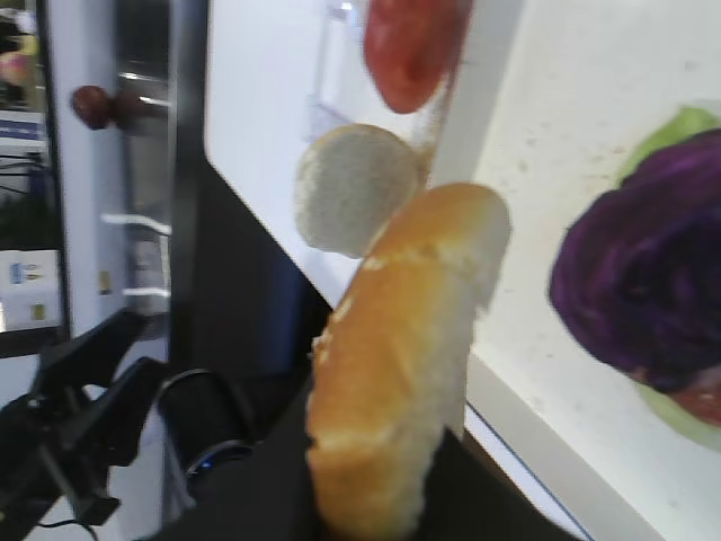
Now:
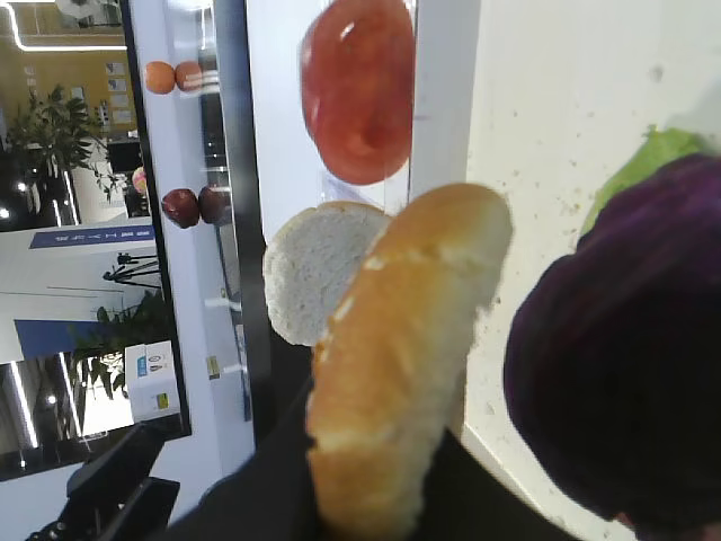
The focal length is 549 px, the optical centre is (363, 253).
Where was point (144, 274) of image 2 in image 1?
[6, 176]
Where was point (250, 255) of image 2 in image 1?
[187, 168]
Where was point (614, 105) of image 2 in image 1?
[650, 81]
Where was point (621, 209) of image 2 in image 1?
[665, 157]
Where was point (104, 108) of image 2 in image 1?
out of view
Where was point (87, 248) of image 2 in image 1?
out of view
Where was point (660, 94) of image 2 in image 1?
[691, 78]
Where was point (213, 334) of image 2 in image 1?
[105, 247]
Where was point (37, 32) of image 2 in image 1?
out of view
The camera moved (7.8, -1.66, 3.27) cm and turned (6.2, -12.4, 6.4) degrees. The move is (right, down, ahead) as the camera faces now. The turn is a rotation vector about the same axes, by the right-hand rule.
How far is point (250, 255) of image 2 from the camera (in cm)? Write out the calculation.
Match in image 1: (187, 168)
Lens distortion: small
Without the rotation = (187, 168) rotated by (-6.2, 12.4, -6.4) degrees = (308, 243)
Parallax in x = 308 − 250 = 58 px
Pixels from centre = 308 − 363 = -55 px
Depth = (focal length × move right − pixels from centre × move ahead) ÷ parallax = (549 × 7.8 − (-55) × 3.27) ÷ 58 = (4282.2 − (-179.85)) ÷ 58 = 4462.05 ÷ 58 = 76.9 cm
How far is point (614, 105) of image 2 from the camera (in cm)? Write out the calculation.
Match in image 1: (650, 81)
Lens distortion: small
Without the rotation = (650, 81) rotated by (-6.2, 12.4, -6.4) degrees = (788, 83)
Parallax in x = 788 − 614 = 174 px
Pixels from centre = 788 − 363 = 425 px
Depth = (focal length × move right − pixels from centre × move ahead) ÷ parallax = (549 × 7.8 − 425 × 3.27) ÷ 174 = (4282.2 − 1389.75) ÷ 174 = 2892.45 ÷ 174 = 16.6 cm
